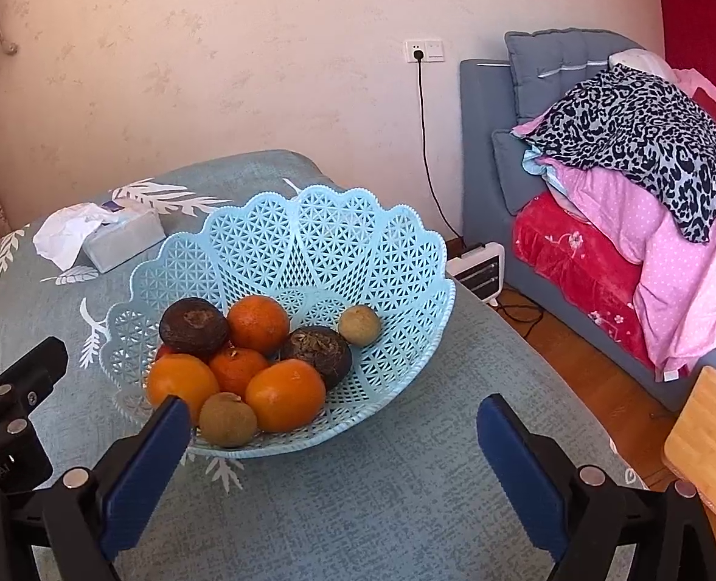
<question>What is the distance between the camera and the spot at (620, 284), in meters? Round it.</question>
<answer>about 0.95 meters</answer>
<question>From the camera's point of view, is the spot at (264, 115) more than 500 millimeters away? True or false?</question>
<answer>true</answer>
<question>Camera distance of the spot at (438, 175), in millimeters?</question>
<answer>about 1480 millimeters</answer>
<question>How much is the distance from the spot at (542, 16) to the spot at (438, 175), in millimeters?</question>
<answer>about 1045 millimeters</answer>
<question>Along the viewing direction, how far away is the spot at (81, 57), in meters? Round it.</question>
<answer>about 0.71 meters</answer>
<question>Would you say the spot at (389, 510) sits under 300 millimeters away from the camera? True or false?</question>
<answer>true</answer>
